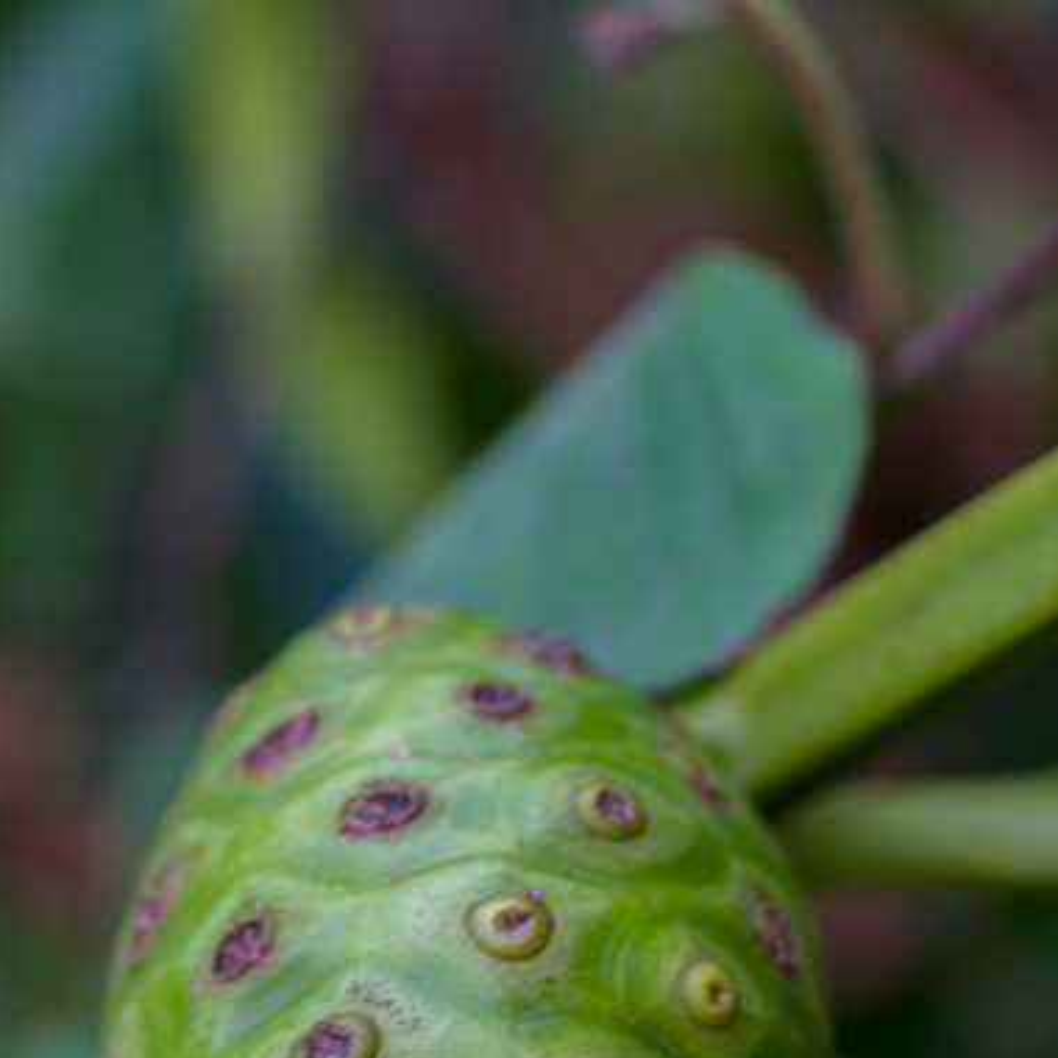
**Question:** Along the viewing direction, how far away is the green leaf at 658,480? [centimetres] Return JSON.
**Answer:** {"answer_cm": 21.3}

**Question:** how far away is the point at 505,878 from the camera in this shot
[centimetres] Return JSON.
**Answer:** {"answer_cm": 16.3}

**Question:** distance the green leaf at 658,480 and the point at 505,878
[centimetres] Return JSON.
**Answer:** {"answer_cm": 5.9}

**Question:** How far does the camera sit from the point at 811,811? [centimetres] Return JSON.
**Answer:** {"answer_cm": 19.4}

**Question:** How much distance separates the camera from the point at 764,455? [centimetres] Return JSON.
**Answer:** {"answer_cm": 20.7}

